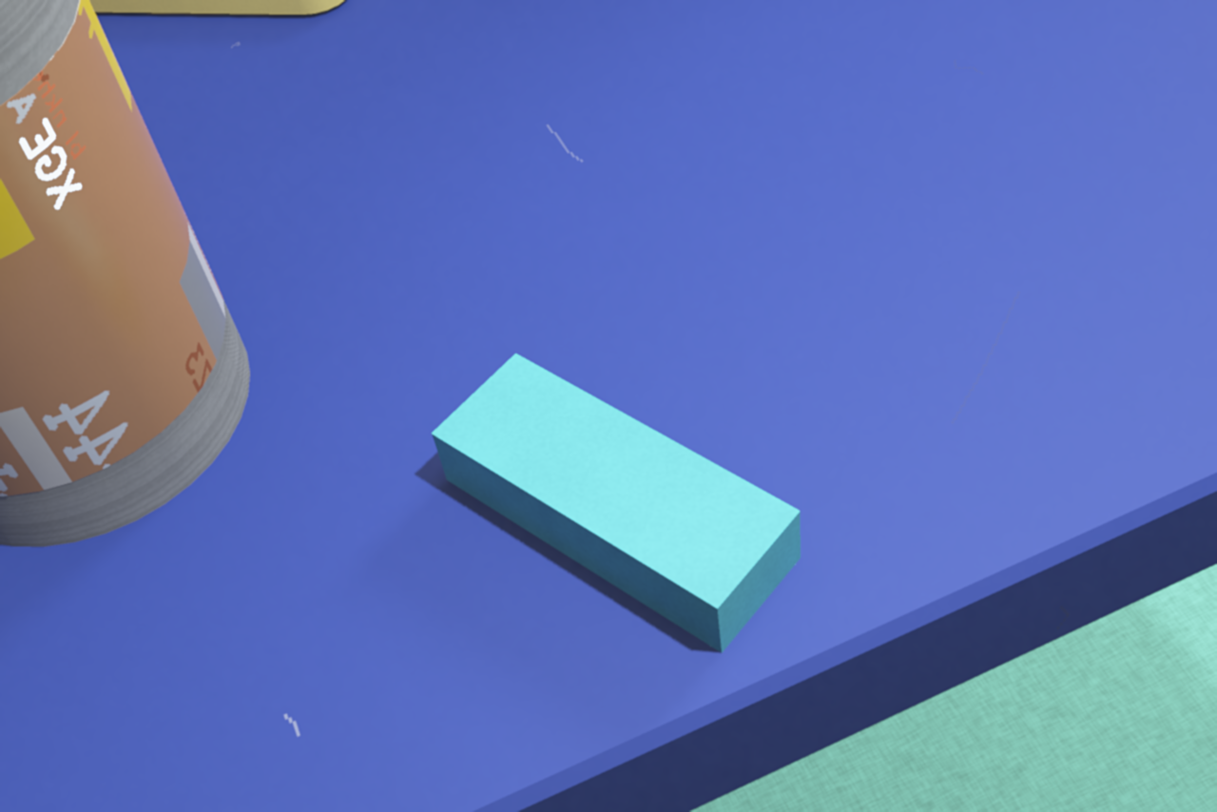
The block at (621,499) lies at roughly 23 cm from the camera.
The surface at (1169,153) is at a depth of 28 cm.
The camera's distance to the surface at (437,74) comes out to 32 cm.
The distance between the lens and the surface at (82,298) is 22 cm.
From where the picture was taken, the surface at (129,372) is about 23 cm away.
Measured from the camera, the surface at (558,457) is 23 cm away.
